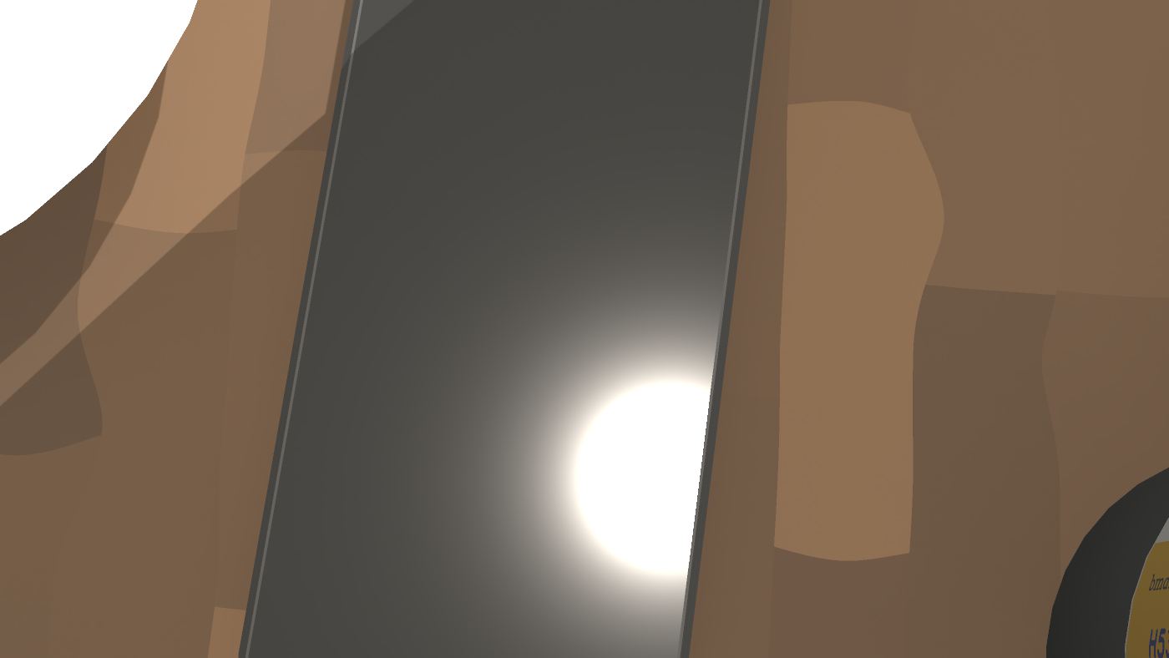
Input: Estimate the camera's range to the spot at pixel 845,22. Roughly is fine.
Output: The camera is separated from the spot at pixel 845,22 by 12 inches.
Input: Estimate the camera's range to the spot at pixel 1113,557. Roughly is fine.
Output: The camera is separated from the spot at pixel 1113,557 by 10 inches.
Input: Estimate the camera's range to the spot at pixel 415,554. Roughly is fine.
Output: The camera is separated from the spot at pixel 415,554 by 11 inches.
